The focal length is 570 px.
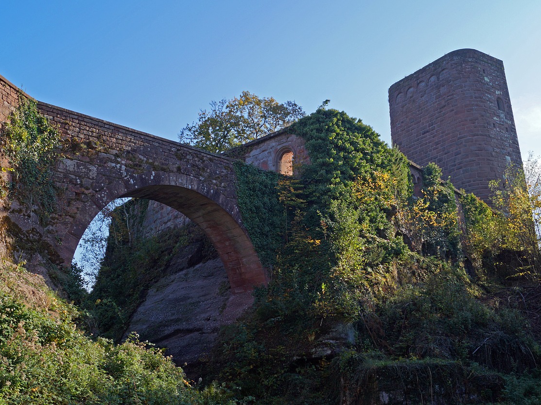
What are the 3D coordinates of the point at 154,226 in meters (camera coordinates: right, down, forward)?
(-3.77, 0.79, 18.42)

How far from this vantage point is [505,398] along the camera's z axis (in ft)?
28.3

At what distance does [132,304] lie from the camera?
15.1 meters

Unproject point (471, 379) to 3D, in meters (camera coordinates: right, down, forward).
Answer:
(3.19, 2.81, 8.94)

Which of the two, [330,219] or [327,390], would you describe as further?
[330,219]

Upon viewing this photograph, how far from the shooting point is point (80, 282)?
389 inches

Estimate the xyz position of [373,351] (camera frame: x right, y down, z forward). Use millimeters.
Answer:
(1803, 2627, 9917)

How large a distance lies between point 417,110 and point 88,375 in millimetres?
19660

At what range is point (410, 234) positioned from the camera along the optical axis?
49.7 feet

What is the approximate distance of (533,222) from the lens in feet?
48.9

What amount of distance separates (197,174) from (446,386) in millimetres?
6617

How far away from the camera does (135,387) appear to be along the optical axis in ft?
25.7

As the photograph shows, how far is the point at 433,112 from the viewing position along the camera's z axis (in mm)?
23316

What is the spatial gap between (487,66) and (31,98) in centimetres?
1899

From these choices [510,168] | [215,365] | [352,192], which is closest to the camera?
[215,365]

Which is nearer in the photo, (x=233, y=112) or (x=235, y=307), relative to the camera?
(x=235, y=307)

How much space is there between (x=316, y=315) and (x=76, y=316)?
4483 millimetres

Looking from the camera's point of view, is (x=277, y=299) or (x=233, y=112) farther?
(x=233, y=112)

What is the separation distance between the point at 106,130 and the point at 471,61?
1690 cm

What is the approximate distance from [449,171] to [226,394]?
15.6 meters

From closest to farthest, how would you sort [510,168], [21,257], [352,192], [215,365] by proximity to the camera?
[21,257], [215,365], [352,192], [510,168]

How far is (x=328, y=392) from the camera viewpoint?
9509mm

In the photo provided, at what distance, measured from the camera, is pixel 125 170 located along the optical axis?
11.1 meters
